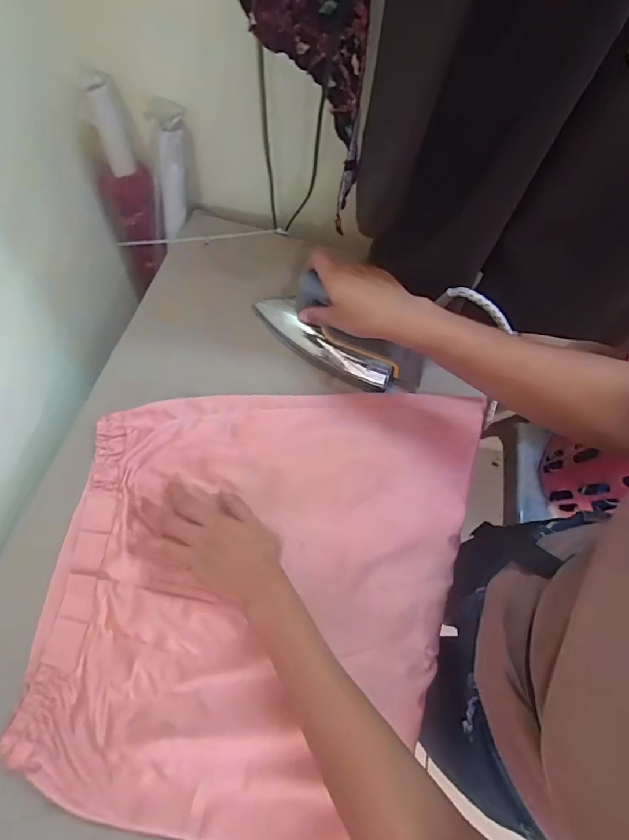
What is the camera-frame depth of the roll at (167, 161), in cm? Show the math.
Edge pixels: (163, 99), (175, 238)
Actual size across the line of sight: about 18.7 cm
Apparent size = sqrt((175 - 163)^2 + (238 - 99)^2) = 140 px
Focal length: about 400 px
Depth = focal length * actual size / apparent size = 400 * 18.7 / 140 = 53.4 cm
